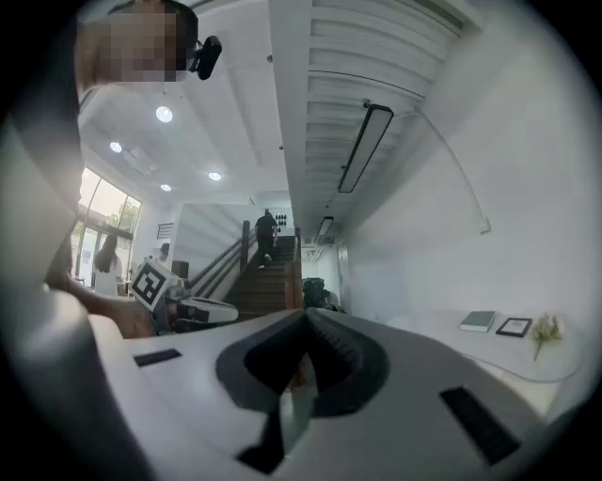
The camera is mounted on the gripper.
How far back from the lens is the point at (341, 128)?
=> 127.4 cm
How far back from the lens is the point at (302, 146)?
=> 129.5 cm
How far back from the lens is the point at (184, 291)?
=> 20.9 cm
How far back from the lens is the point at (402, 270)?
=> 150.0 cm
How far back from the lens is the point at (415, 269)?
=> 127.0 cm
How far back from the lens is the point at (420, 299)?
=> 115.1 cm
